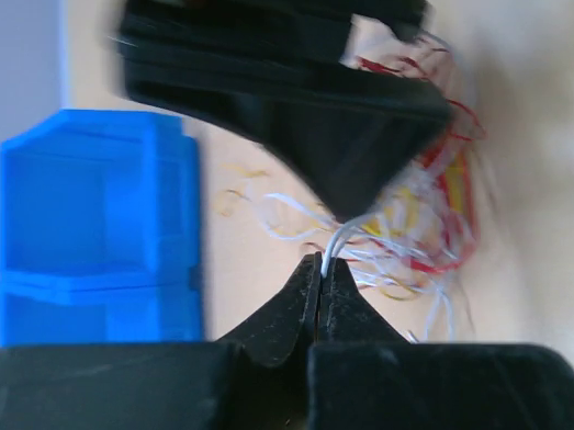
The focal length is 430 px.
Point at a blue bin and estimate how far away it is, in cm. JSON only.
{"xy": [100, 185], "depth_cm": 54.1}
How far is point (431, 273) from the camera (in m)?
0.263
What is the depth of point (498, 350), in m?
0.035
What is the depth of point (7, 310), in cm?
46.4
